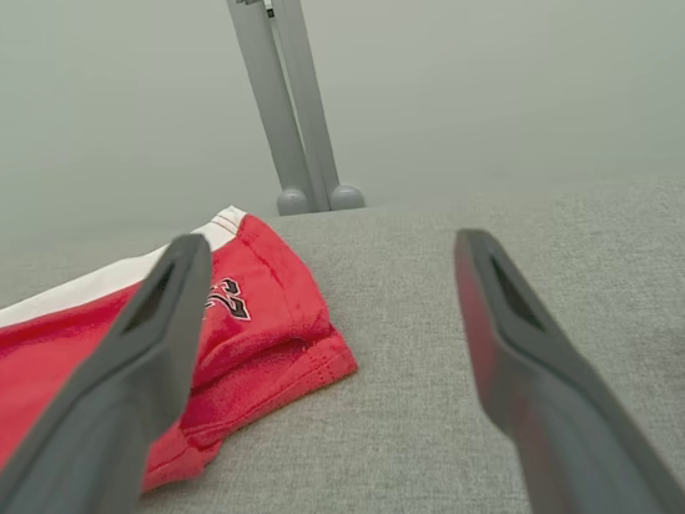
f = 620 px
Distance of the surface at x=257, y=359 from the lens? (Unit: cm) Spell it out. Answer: twenty-nine centimetres
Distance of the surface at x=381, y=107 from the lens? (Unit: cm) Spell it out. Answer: sixty-eight centimetres
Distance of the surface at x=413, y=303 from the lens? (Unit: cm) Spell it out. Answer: thirty-two centimetres
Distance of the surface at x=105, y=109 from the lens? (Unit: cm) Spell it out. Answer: seventy-three centimetres
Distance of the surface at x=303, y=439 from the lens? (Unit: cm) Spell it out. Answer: twenty-six centimetres
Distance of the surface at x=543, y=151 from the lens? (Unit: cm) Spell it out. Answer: sixty-nine centimetres
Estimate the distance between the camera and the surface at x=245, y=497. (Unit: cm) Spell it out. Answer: twenty-five centimetres
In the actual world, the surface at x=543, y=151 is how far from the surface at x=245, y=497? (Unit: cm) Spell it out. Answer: fifty-five centimetres
